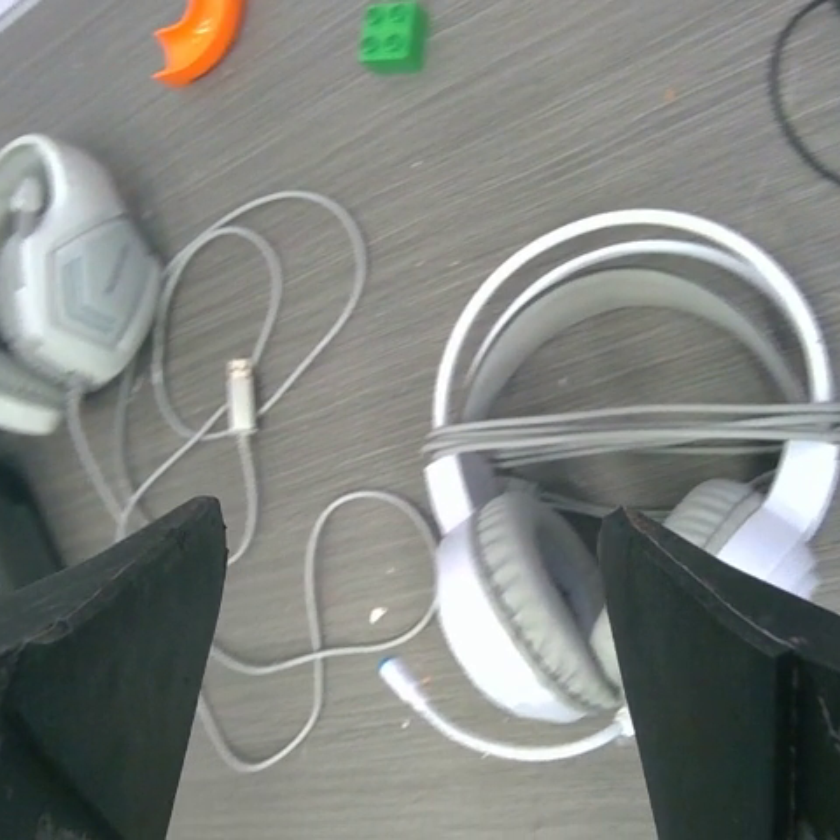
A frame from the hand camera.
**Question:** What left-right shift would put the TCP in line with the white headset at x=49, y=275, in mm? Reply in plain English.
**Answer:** That's 218 millimeters to the left.

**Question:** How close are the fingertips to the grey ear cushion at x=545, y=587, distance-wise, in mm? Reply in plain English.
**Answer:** The fingertips are 162 millimeters from the grey ear cushion at x=545, y=587.

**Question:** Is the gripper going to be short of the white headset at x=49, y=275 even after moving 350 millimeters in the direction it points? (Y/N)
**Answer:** N.

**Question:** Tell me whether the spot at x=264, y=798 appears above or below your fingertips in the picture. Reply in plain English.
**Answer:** In the picture, the spot at x=264, y=798 is below the fingertips.

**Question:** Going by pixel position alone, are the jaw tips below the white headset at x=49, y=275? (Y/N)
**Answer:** Y.

